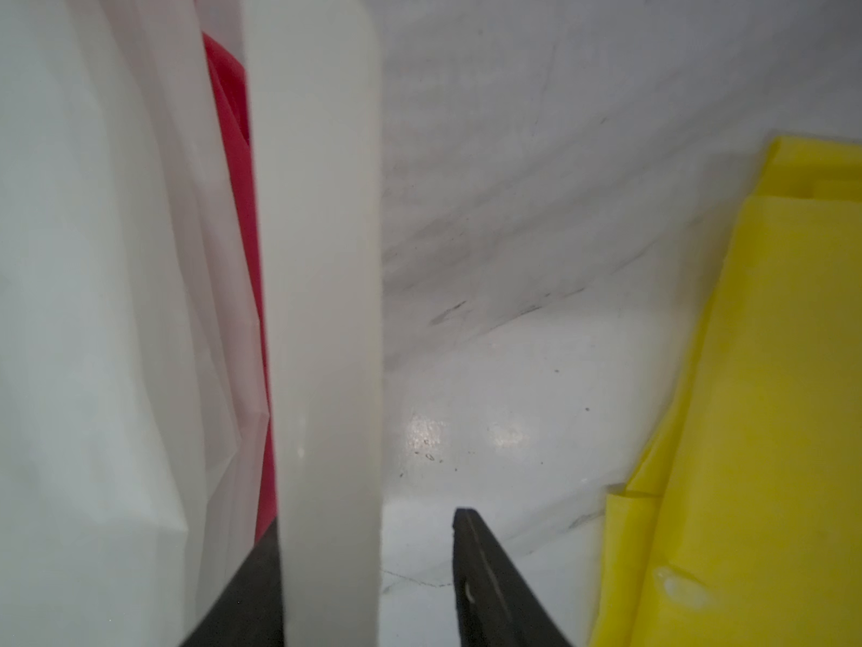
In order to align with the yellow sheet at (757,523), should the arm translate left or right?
right
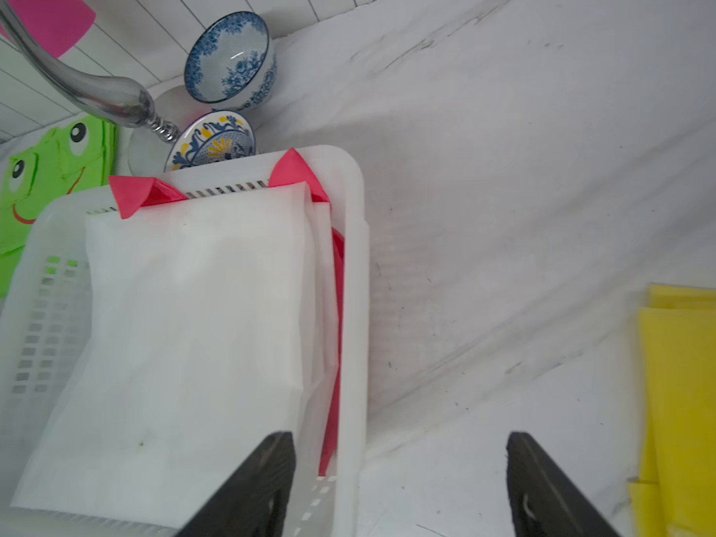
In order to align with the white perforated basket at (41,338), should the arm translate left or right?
left
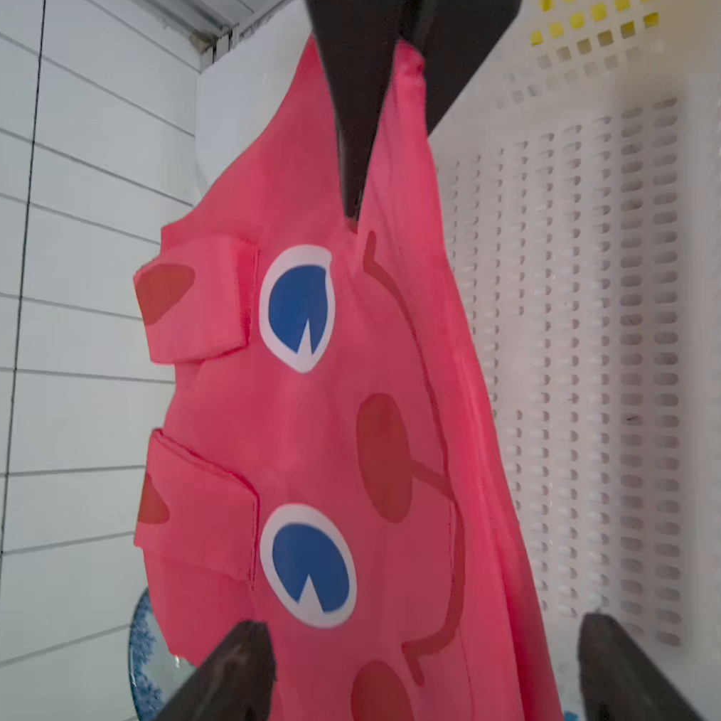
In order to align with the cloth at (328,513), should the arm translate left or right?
left
